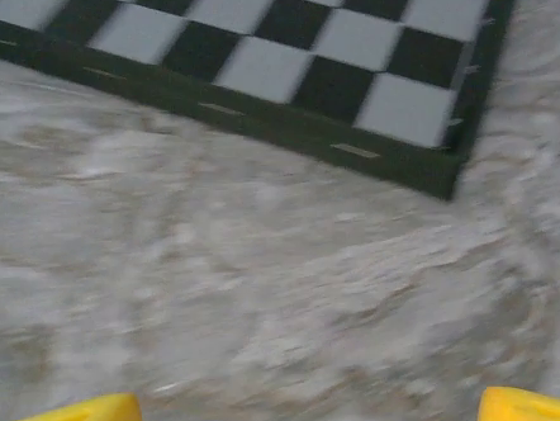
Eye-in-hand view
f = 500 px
Quick one: depth of the black-and-white checkerboard @ column 241, row 24?
a. 11.5 inches b. 21.7 inches
=> a
what is distance of the spot at pixel column 1, row 235 to the camera
a. 20.0 inches b. 11.0 inches c. 36.6 inches
=> b
Can you tell how far the spot at pixel column 146, row 279 is from the camera?
a. 10.3 inches b. 18.2 inches
=> a
does the spot at pixel column 238, row 280 exceed 4 inches in distance from the camera
a. Yes b. No
=> a
